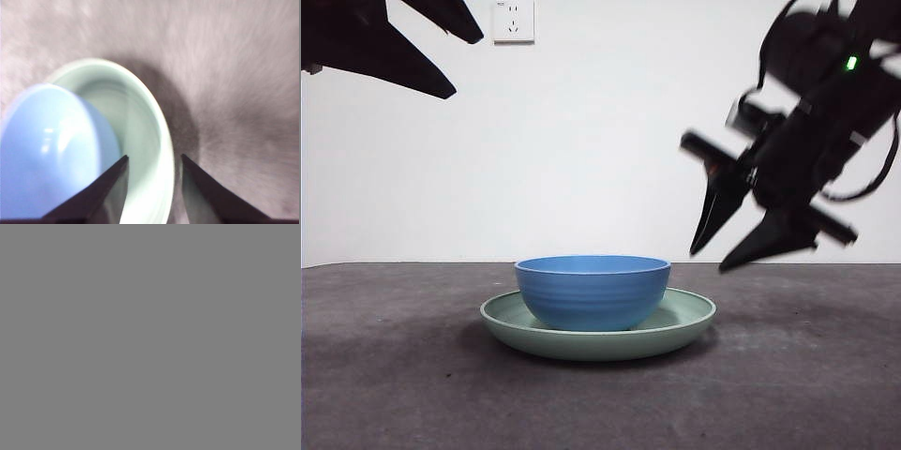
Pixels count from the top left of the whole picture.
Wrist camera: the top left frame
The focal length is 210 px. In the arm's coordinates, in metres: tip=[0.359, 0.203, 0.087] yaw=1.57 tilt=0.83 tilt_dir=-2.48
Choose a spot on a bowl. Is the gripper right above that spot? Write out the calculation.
Bowl: at (52, 149)
Spot straight below the gripper: (193, 163)
Error right in the picture ≈ -0.143 m
Error up in the picture ≈ 0.014 m
Picture right, in the arm's axes = (cos(yaw), sin(yaw)) = (cos(1.57), sin(1.57)) = (0.001, 1.000)
Picture up, in the arm's axes = (-sin(yaw), cos(yaw)) = (-1.000, 0.001)
Move = error right · picture right + error up · picture up = -0.143 · (0.001, 1.000) + 0.014 · (-1.000, 0.001) = (-0.014, -0.143) m
Goal = tip + move = (0.359, 0.203) + (-0.014, -0.143) = (0.345, 0.060) m
Length of the move = √((-0.014)² + (-0.143)²) = 0.144 m
Lined up (within 0.02 m)? 0.144 ≥ 0.02, so no
